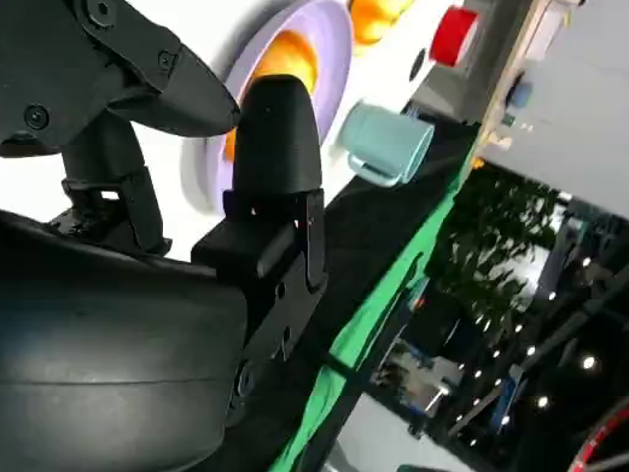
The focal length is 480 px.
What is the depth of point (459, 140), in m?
1.15
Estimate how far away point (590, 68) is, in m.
1.93
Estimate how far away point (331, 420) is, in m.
1.11
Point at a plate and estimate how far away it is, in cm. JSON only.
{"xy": [333, 28], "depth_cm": 39.7}
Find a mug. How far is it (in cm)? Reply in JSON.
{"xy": [386, 140], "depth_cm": 56.7}
